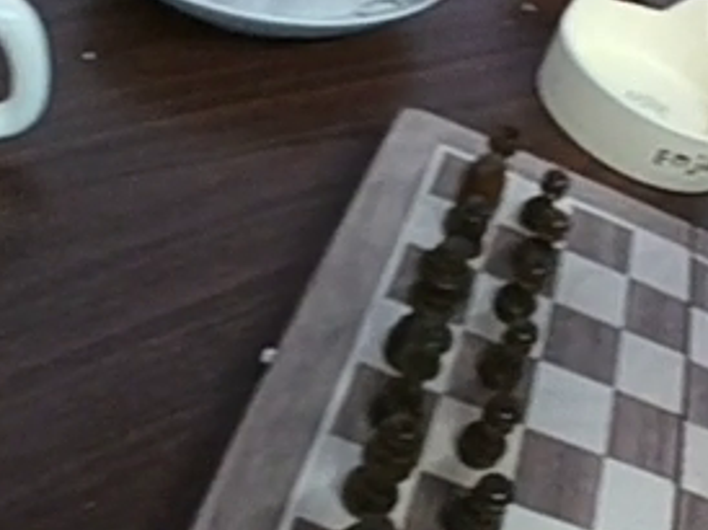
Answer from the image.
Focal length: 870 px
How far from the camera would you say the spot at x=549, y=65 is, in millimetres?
459mm

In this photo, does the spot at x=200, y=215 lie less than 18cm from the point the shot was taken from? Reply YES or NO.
NO

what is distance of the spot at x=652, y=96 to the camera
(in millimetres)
480mm

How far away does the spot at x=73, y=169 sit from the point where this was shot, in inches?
13.7in

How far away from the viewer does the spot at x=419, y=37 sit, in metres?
0.475m

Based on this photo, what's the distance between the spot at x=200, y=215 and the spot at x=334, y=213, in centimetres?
5.7cm

